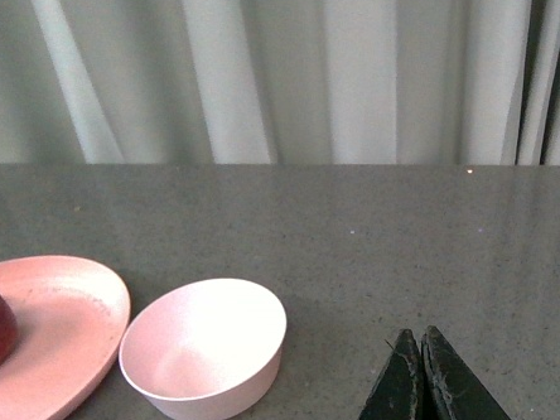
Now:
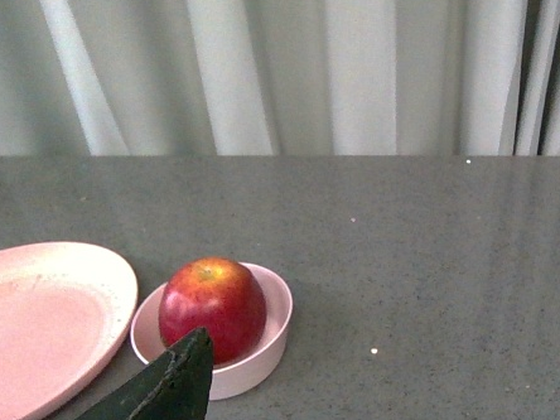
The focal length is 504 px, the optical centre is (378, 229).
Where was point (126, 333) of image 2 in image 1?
[116, 354]
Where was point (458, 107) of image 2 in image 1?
[459, 116]
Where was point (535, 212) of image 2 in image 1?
[538, 224]
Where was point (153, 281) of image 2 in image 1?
[147, 296]
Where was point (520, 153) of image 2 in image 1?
[522, 162]
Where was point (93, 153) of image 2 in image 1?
[89, 161]
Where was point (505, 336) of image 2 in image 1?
[508, 355]
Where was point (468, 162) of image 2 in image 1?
[469, 171]
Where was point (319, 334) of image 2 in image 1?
[317, 353]
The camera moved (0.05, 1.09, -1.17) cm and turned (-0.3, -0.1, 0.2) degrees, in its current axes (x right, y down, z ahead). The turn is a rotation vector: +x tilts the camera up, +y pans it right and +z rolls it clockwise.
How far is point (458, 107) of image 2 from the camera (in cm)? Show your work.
Same point in image 1: (459, 116)
Lens distortion: small
With the camera's turn undone = (459, 116) rotated by (0.3, 0.1, -0.2) degrees = (460, 113)
Parallax in y = 113 - 107 = 6 px, too small to triangulate
Estimated depth ≈ 69.1 cm
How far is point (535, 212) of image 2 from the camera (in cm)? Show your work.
Same point in image 1: (538, 224)
Lens distortion: small
With the camera's turn undone = (538, 224) rotated by (0.3, 0.1, -0.2) degrees = (539, 221)
Parallax in y = 221 - 212 = 9 px, too small to triangulate
Estimated depth ≈ 59.4 cm
